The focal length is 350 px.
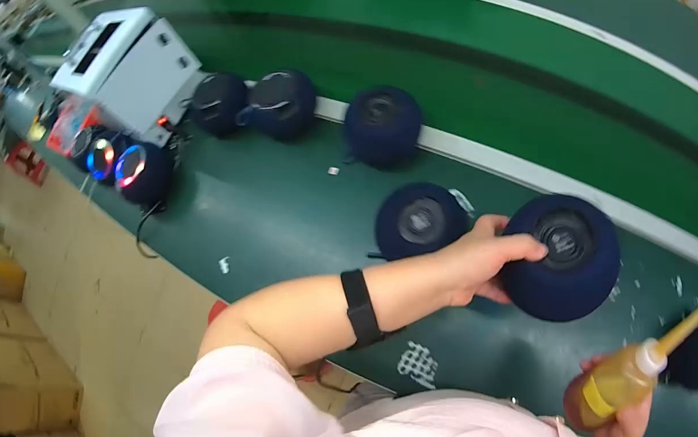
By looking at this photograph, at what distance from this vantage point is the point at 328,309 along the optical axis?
296 millimetres

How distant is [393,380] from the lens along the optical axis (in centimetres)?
50.2

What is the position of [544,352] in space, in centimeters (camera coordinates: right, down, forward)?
(31.0, 21.6, 47.2)

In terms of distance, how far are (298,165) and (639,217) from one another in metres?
0.612

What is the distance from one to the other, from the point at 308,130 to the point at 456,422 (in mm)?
549

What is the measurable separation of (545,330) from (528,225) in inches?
10.43

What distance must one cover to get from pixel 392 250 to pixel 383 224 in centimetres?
3.9

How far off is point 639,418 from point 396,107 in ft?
1.793

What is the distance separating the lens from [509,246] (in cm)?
28.9

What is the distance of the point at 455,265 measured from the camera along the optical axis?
0.957ft

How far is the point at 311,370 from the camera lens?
4.193 feet

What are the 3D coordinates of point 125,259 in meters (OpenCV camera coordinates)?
(-1.149, 0.211, 1.536)

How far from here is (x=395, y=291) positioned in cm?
29.2

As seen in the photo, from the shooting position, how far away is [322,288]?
0.310 m

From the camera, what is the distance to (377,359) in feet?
1.693

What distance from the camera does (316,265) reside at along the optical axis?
594 mm

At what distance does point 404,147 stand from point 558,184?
0.871ft

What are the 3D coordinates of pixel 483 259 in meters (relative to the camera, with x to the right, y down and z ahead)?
(0.117, 0.036, 0.290)
